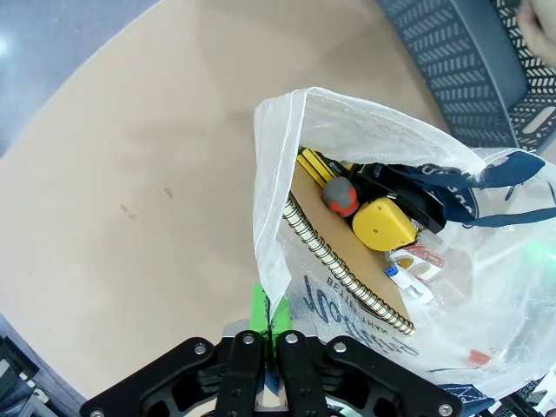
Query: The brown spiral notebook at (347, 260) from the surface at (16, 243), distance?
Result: Approx. 16.8 inches
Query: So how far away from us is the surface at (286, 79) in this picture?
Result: Approx. 12.8 inches
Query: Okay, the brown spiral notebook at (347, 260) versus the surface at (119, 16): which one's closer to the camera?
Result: The brown spiral notebook at (347, 260)
